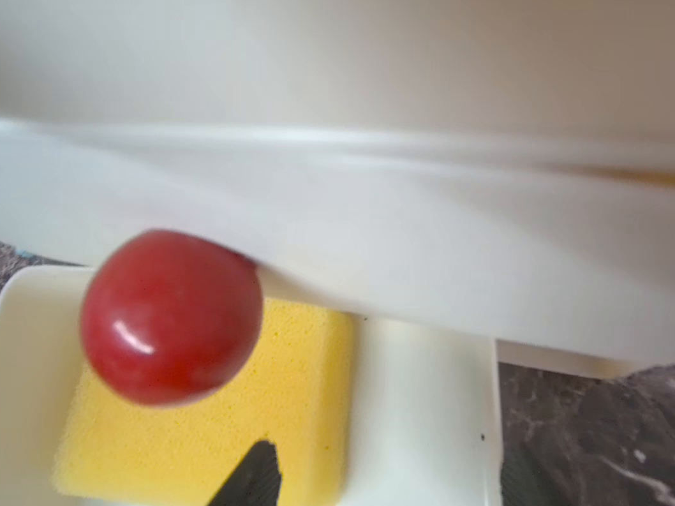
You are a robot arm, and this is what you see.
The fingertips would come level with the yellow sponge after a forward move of 0.051 m.
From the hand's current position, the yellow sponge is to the left.
